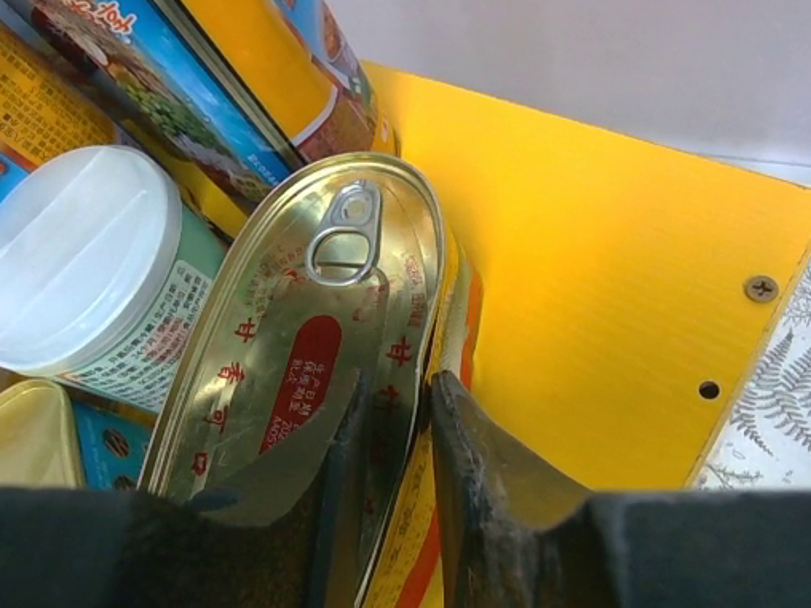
How far does the hand have to reach forward to get level with the gold oval fish tin at 332,275 (metres)? 0.033 metres
Is the gold oval fish tin at 332,275 leftward or rightward of the gripper? left
How far forward, along the gripper's axis, is the white-lidded can at 91,267 from the tips of the jaws (metres)? 0.027 metres
